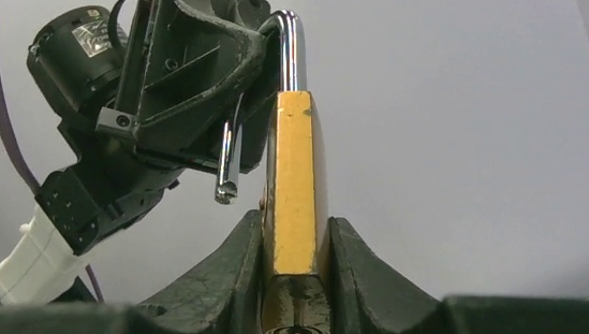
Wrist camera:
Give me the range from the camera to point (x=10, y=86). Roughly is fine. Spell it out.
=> sixty-nine centimetres
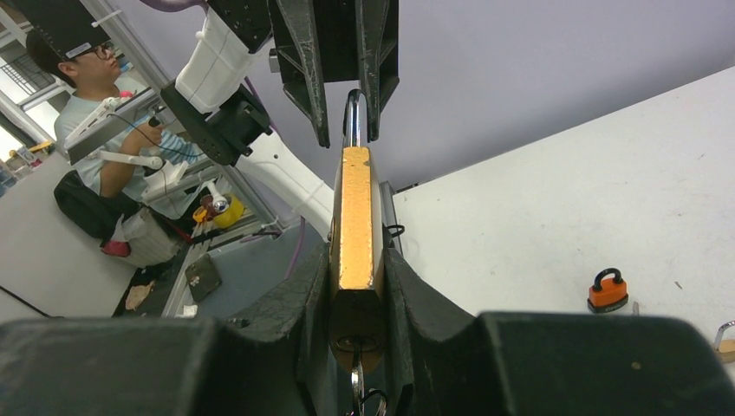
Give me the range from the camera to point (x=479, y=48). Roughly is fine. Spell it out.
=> seventy centimetres
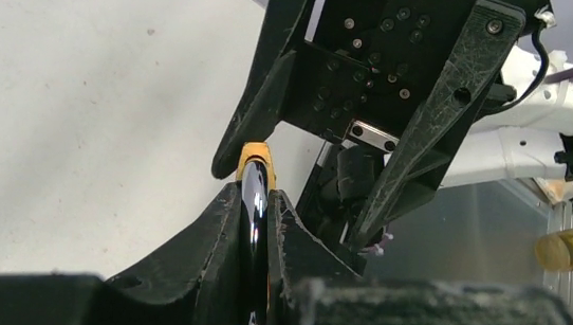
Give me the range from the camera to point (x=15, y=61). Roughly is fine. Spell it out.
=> fifty-six centimetres
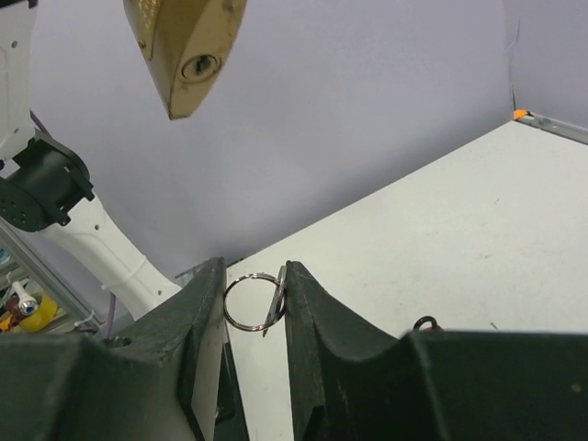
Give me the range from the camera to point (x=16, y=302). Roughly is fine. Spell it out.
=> ninety centimetres
